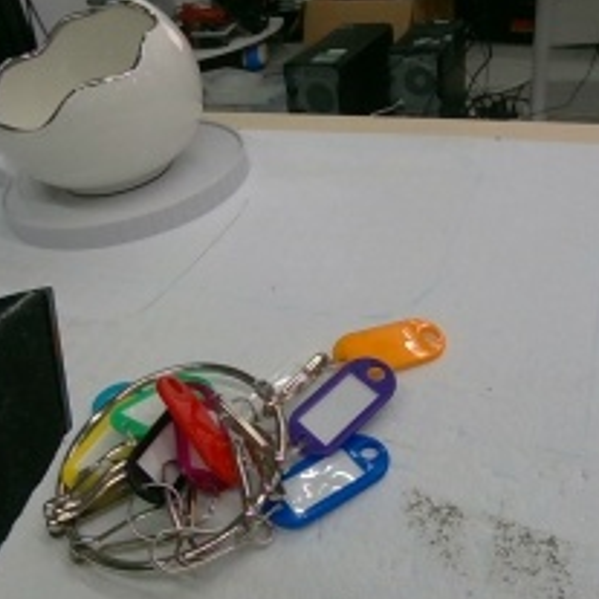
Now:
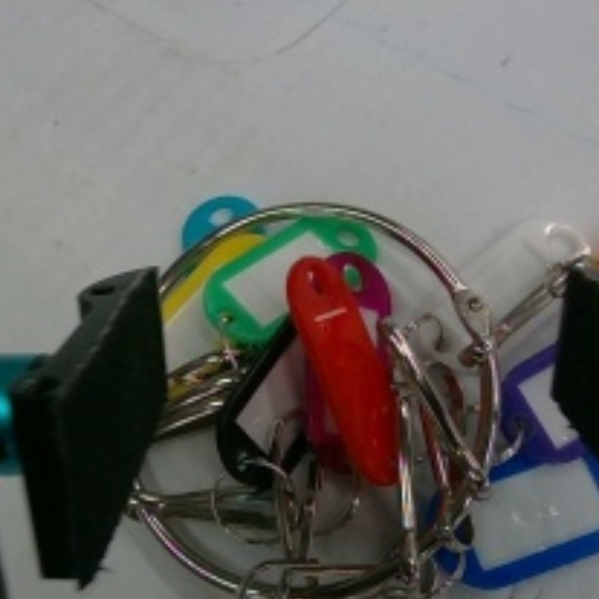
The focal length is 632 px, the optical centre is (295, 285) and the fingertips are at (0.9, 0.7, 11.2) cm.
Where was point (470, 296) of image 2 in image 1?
[261, 382]
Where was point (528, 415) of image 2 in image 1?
[306, 433]
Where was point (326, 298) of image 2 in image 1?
[182, 395]
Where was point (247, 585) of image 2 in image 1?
[156, 560]
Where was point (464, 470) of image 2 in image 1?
[271, 457]
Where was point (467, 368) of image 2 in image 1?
[267, 418]
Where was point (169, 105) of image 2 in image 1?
[73, 349]
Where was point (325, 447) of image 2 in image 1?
[196, 476]
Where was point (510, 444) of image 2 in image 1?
[296, 445]
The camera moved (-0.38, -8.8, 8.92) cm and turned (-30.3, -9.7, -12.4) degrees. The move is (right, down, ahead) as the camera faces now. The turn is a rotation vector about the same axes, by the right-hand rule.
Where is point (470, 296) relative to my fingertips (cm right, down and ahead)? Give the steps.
In image 1: (261, 382)
Lens distortion: small
Corrected for the turn = (261, 382) rotated by (30.3, 9.7, 12.4) degrees = (389, 39)
Disparity in y = 39 - 296 = -257 px
Pixels from centre = 39 - 285 = -246 px
Depth = (focal length * move down - pixels from centre * move ahead) / disparity = (632 * (-8.8) - (-246) * 8.92) / (-257) = (-5561.6 - (-2194.32)) / (-257) = -3367.28 / (-257) = 13.1 cm
Right of the camera = (x - centre x) * depth / focal length = (470 - 295) * 13.1 / 632 = 3.6 cm
Down from the camera = (y - centre y) * depth / focal length = (296 - 285) * 13.1 / 632 = 0.2 cm
From the fingertips = (right, down, depth) - fingertips = (3.6, 0.2, 13.1) - (0.9, 0.7, 11.2) = (2.7, -0.5, 1.9) cm
Would the fingertips close on that exact spot? no
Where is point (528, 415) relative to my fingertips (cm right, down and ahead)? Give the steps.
In image 1: (306, 433)
Lens distortion: small
Corrected for the turn = (306, 433) rotated by (30.3, 9.7, 12.4) degrees = (422, 103)
Disparity in y = 103 - 415 = -312 px
Pixels from centre = 103 - 285 = -182 px
Depth = (focal length * move down - pixels from centre * move ahead) / disparity = (632 * (-8.8) - (-182) * 8.92) / (-312) = (-5561.6 - (-1623.44)) / (-312) = -3938.16 / (-312) = 12.6 cm
Right of the camera = (x - centre x) * depth / focal length = (528 - 295) * 12.6 / 632 = 4.6 cm
Down from the camera = (y - centre y) * depth / focal length = (415 - 285) * 12.6 / 632 = 2.6 cm
From the fingertips = (right, down, depth) - fingertips = (4.6, 2.6, 12.6) - (0.9, 0.7, 11.2) = (3.7, 1.9, 1.4) cm
Would the fingertips close on that exact spot? no
